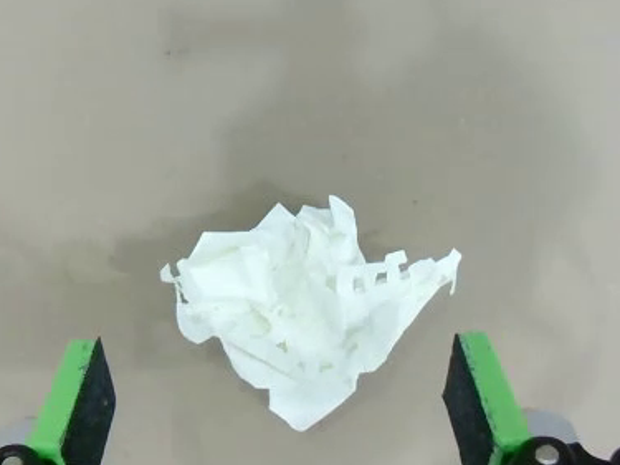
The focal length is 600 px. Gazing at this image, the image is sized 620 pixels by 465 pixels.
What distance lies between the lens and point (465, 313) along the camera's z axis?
19.5 centimetres

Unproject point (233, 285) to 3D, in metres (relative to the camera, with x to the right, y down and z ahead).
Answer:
(-0.020, 0.014, 0.159)

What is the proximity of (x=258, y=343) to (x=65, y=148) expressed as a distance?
3.33 inches

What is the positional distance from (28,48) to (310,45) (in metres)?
0.09

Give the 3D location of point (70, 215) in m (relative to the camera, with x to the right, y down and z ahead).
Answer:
(-0.077, -0.004, 0.182)

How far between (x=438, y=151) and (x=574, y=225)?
0.179 ft

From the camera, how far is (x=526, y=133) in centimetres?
17.7

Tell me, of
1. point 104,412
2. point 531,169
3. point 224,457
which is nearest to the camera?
point 104,412

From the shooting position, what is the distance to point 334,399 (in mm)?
184

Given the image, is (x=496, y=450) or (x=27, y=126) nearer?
(x=496, y=450)

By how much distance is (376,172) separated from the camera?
180mm

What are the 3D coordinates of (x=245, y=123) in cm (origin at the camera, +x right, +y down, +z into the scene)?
(-1.9, -3.2, 17.4)

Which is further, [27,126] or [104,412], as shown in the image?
[27,126]

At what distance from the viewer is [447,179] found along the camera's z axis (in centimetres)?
18.1

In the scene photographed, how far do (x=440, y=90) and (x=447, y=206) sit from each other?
0.118ft

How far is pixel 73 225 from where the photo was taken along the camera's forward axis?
0.600 ft

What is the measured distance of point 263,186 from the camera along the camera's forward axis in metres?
0.18

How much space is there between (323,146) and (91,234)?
0.08 m

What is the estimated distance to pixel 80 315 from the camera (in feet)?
0.63

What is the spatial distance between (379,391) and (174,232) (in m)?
0.09

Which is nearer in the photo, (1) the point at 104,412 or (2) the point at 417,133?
(1) the point at 104,412

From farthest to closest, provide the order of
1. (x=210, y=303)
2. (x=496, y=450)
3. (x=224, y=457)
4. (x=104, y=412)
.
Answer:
1. (x=224, y=457)
2. (x=210, y=303)
3. (x=104, y=412)
4. (x=496, y=450)

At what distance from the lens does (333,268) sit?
0.509ft
